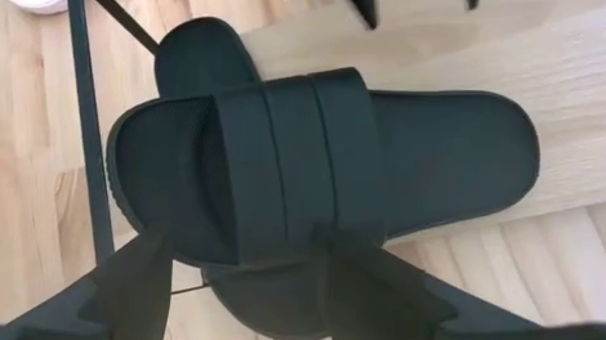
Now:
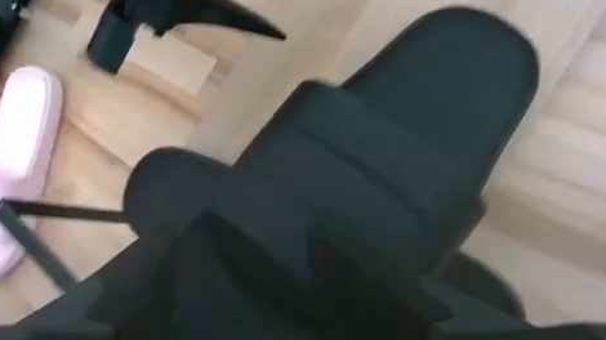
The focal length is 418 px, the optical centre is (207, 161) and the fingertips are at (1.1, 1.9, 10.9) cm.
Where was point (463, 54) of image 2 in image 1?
[484, 144]
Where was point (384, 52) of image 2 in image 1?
[437, 94]
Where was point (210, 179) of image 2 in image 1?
[236, 77]
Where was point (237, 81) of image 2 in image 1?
[325, 18]
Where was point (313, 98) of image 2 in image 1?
[346, 84]
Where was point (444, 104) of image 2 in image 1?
[434, 165]
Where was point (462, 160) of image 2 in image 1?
[406, 208]
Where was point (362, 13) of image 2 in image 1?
[463, 50]
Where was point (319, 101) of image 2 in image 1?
[347, 90]
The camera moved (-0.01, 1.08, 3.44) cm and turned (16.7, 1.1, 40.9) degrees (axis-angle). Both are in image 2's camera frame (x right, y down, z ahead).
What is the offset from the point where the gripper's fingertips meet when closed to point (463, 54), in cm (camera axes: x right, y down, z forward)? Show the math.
In image 1: (484, 144)
Lens distortion: small
With the camera's turn undone = (484, 144) rotated by (-16.7, -1.1, -40.9) degrees = (429, 87)
Disparity in x = 429 - 463 = -34 px
Pixels from centre = 429 - 207 = 222 px
Depth = (focal length · move right - pixels from centre · move ahead) / disparity = (418 · (-0.01) - 222 · 3.44) / (-34) = (-4.18 - 763.68) / (-34) = -767.86 / (-34) = 22.6 cm
Right of the camera ≈ 14.0 cm
Down from the camera ≈ -5.9 cm
From the fingertips = (right, down, depth) - fingertips = (14.0, -5.9, 22.6) - (1.1, 1.9, 10.9) = (12.9, -7.8, 11.7) cm
If I closed now, would that point be between the fingertips? no
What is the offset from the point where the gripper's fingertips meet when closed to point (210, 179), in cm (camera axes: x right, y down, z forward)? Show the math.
In image 1: (236, 77)
Lens distortion: small, but the shift is too small to rely on once the turn is undone
Depth by eye ≈ 29.4 cm
Right of the camera = (x - centre x) · depth / focal length = (210 - 207) · 29.4 / 418 = 0.2 cm
Down from the camera = (y - centre y) · depth / focal length = (179 - 161) · 29.4 / 418 = 1.3 cm
From the fingertips = (right, down, depth) - fingertips = (0.2, 1.3, 29.4) - (1.1, 1.9, 10.9) = (-0.9, -0.6, 18.5) cm
If I closed now, would that point be between the fingertips? no
